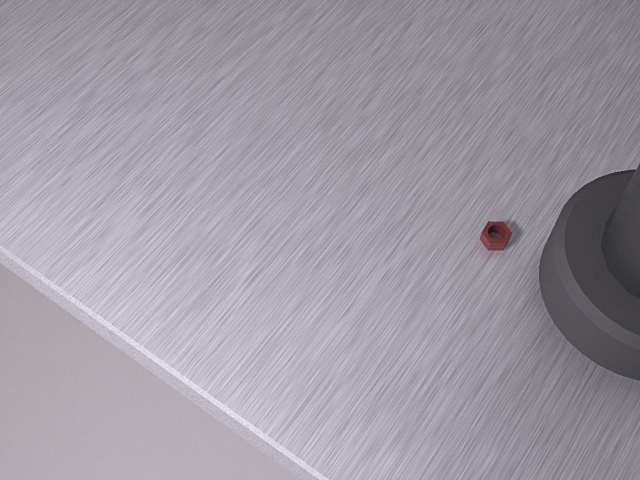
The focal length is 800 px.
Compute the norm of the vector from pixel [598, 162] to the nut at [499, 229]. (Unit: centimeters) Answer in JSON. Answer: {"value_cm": 7.2}
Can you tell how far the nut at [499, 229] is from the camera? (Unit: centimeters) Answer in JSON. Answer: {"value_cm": 39.3}
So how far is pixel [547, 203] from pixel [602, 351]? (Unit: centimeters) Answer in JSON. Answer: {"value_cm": 9.0}
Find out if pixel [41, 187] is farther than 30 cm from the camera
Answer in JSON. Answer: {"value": true}
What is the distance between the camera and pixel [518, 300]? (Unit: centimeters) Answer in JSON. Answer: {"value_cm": 37.6}
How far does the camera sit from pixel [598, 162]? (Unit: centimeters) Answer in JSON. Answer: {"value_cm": 41.8}
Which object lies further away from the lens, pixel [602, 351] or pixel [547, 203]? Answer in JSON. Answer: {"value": "pixel [547, 203]"}
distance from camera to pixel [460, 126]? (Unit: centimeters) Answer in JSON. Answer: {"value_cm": 43.0}
